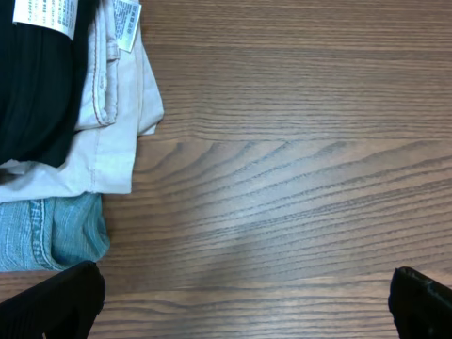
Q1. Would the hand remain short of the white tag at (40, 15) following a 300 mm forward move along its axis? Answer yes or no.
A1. no

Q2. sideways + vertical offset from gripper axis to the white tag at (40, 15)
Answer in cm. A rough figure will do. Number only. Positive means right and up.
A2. [-11, 8]

